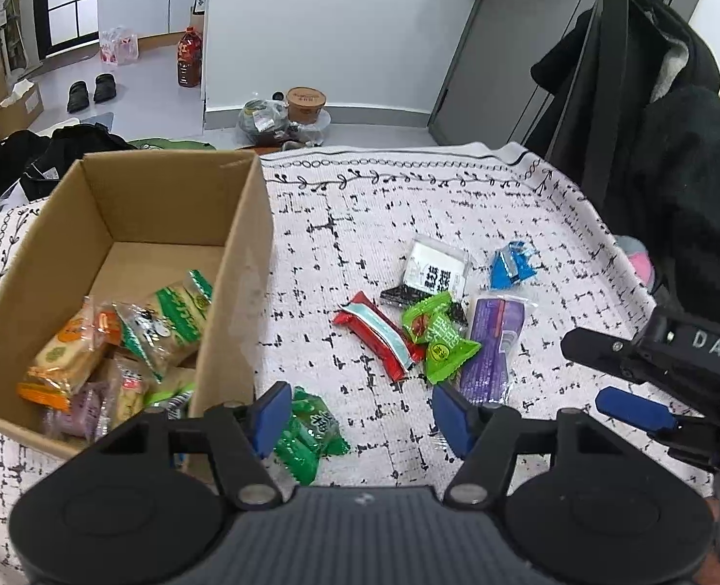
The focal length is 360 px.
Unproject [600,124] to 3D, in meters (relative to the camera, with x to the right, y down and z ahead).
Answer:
(0.279, -0.198, 0.318)

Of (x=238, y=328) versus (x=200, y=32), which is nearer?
(x=238, y=328)

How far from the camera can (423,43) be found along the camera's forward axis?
3.628ft

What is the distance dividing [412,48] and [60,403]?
1.423 metres

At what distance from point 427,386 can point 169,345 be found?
7.04 inches

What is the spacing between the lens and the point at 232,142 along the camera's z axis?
3.658ft

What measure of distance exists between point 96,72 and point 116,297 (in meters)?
2.160

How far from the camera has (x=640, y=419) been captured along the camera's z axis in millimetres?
148

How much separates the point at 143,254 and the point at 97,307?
0.086m

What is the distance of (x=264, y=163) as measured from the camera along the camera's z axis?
0.364 meters

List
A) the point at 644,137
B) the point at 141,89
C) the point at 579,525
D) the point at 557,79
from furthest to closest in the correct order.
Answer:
the point at 141,89
the point at 557,79
the point at 644,137
the point at 579,525

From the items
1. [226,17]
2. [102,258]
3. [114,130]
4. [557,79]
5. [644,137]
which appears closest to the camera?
[102,258]

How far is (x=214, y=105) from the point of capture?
3.672 ft

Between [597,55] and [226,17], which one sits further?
[226,17]

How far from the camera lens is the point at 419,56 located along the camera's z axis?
1.148 m

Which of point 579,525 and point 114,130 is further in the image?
point 114,130

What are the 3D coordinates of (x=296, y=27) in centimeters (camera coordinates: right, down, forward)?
(-21.3, -89.3, 96.0)

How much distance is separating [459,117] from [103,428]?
1422 millimetres

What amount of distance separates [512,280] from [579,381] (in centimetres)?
11.0

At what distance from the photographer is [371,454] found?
0.218 m

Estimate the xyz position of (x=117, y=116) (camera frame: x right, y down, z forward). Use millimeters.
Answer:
(-1015, -742, 1122)

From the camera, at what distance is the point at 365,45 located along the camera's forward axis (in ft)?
3.534

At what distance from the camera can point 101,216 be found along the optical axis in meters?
0.244
